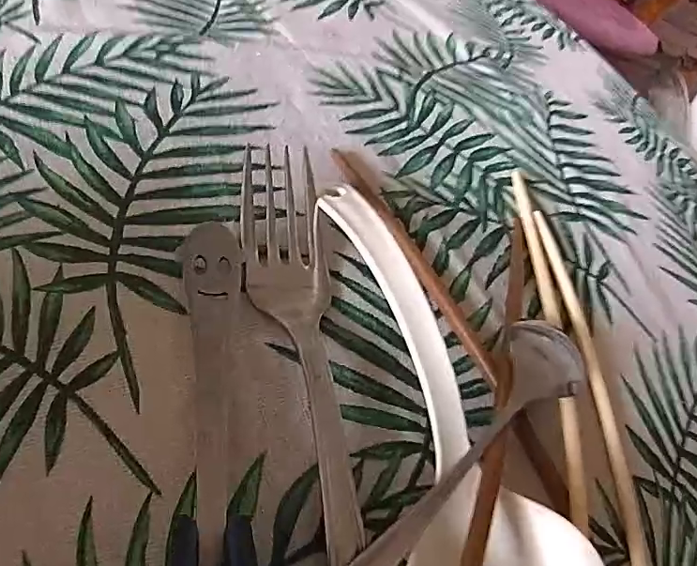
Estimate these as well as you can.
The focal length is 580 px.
How far away from the viewer does the spot at pixel (406, 550) sit in cm? -> 12.7 cm
How far away from the viewer does the spot at pixel (279, 353) sit in cm? -> 15.9 cm
How far away from the viewer does the spot at pixel (422, 476) sit in cm? -> 15.0 cm
How far away from the viewer does the spot at pixel (507, 372) sit in cm? -> 17.4 cm
How far away from the viewer does the spot at pixel (200, 123) sit in cm? -> 20.9 cm
How far away from the viewer does the spot at pixel (223, 473) sit in cm? -> 13.3 cm
Could you tell me how far apart the spot at pixel (422, 476) and the spot at pixel (507, 372) really are in cm? -> 4.5 cm
Tell me the distance from the camera to the spot at pixel (565, 482). Give it in cm. -> 16.2 cm
